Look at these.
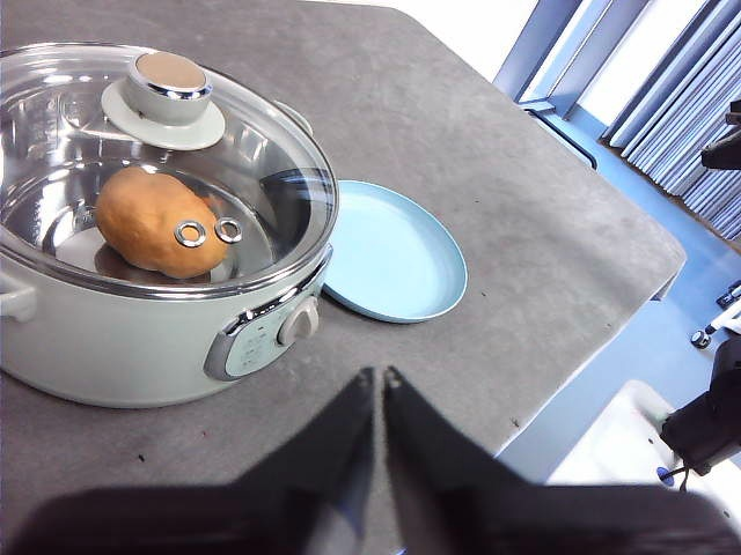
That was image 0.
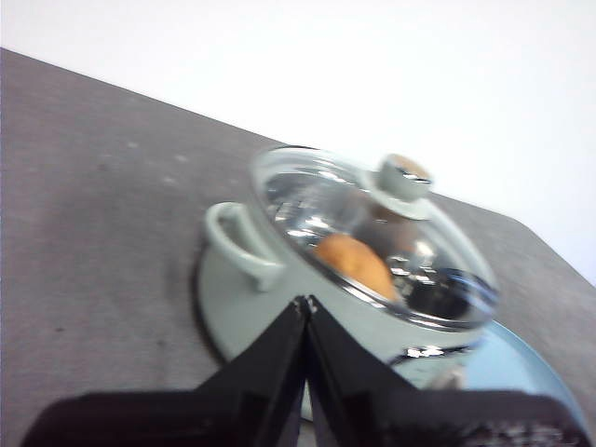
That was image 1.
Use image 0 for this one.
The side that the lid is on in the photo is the left.
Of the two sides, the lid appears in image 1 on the right.
